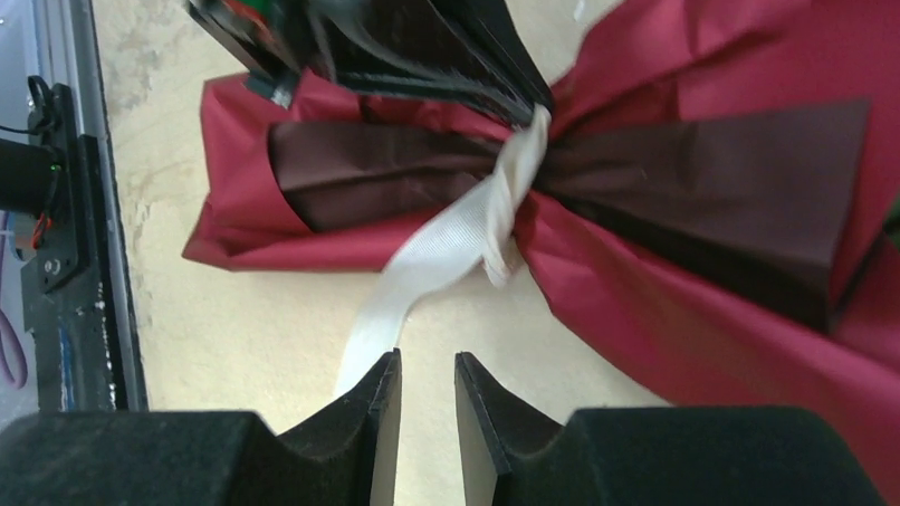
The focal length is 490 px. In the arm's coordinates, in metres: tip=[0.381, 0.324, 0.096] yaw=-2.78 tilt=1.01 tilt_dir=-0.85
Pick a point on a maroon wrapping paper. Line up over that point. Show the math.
Maroon wrapping paper: at (727, 43)
Spot straight below the gripper: (518, 351)
Gap right in the image ≈ 0.088 m
Gap up in the image ≈ 0.089 m
Image right, in the arm's axes = (cos(yaw), sin(yaw)) = (cos(-2.78), sin(-2.78)) = (-0.935, -0.354)
Image up, in the arm's axes = (-sin(yaw), cos(yaw)) = (0.354, -0.935)
Move = gap right · image right + gap up · image up = 0.088 · (-0.935, -0.354) + 0.089 · (0.354, -0.935) = (-0.051, -0.114) m
New position = tip + move = (0.381, 0.324) + (-0.051, -0.114) = (0.330, 0.210) m
Distance to move = √((-0.051)² + (-0.114)²) = 0.125 m
Already lined up (within 0.02 m)? 0.125 ≥ 0.02, so no
